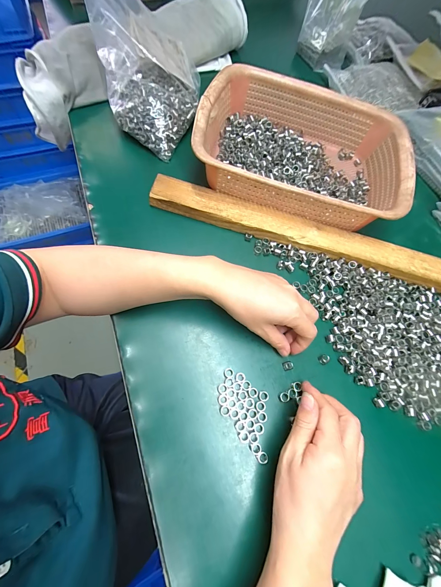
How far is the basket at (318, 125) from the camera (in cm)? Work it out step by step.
Opposite edges: (195, 116), (415, 184)
Real span ≈ 33.2 cm
Apparent span = √((415 − 195)² + (184 − 116)²) = 230 px
Focal length ≈ 250 px
Depth = focal length × real span / apparent span = 250 × 33.2 / 230 = 36.1 cm
